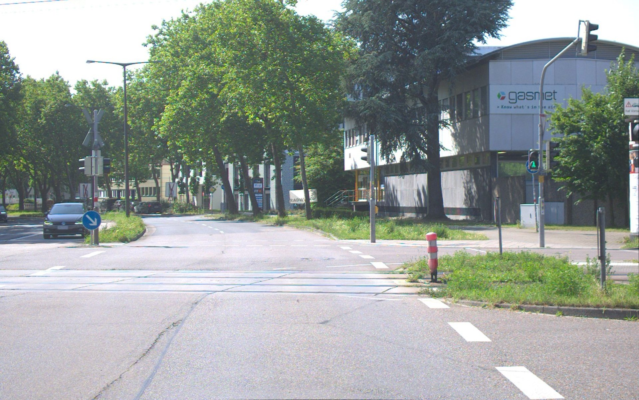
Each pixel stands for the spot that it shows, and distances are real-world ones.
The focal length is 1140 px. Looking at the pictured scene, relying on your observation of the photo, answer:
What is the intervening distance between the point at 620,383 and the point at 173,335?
15.8 feet

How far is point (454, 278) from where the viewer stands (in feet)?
63.3

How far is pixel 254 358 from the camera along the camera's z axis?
10384 mm

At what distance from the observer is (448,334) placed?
1198cm

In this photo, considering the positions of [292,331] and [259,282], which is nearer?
[292,331]

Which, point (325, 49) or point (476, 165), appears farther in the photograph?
point (476, 165)

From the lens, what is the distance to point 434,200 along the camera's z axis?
7503 cm

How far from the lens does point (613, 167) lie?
48649 mm

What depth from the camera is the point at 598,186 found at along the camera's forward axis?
48.4 meters

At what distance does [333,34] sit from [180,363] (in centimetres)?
4656

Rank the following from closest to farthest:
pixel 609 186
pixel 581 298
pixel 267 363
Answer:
pixel 267 363, pixel 581 298, pixel 609 186

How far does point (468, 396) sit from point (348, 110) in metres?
52.7

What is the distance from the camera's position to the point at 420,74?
5929 centimetres

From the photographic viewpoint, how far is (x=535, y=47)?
59835mm

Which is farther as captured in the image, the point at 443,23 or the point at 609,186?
the point at 443,23

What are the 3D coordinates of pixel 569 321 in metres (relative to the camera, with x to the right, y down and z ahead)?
(2.88, 1.42, 13.03)

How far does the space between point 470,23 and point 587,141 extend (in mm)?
12241

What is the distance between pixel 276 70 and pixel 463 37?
9914 mm

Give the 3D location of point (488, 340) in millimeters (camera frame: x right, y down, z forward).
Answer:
(1719, 1444, 11491)

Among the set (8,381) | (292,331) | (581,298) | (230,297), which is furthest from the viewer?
(230,297)

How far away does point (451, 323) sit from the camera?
12.9 metres

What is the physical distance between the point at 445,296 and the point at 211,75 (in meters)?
51.0

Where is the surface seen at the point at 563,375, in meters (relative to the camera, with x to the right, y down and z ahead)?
(2.02, 1.47, 9.36)
